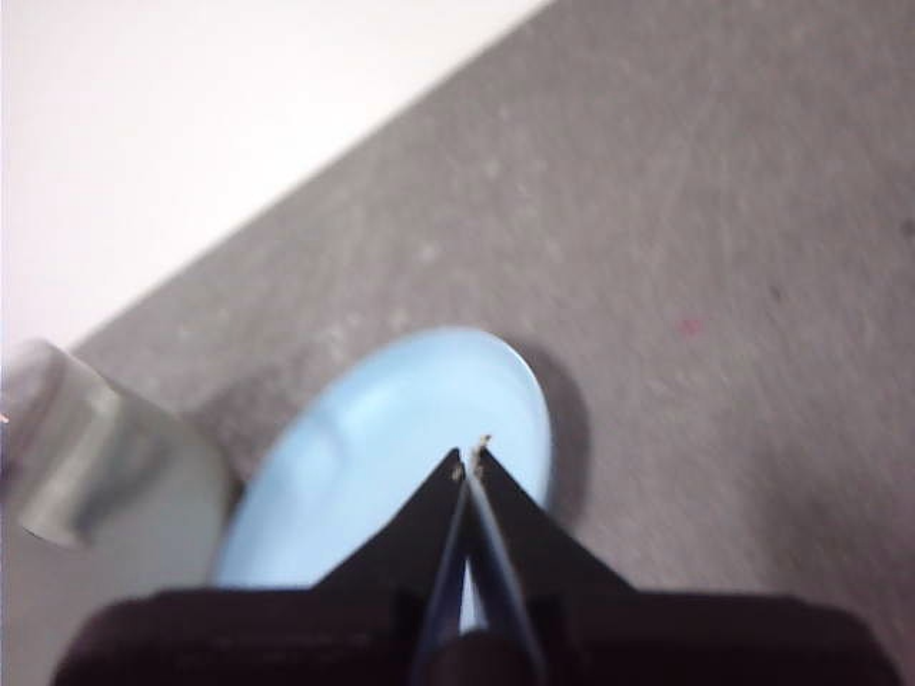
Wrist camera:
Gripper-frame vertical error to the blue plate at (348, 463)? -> 12.8 cm down.
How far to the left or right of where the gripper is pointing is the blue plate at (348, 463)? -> 6.9 cm to the left.
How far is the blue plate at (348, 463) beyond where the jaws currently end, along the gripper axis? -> 20.6 cm.
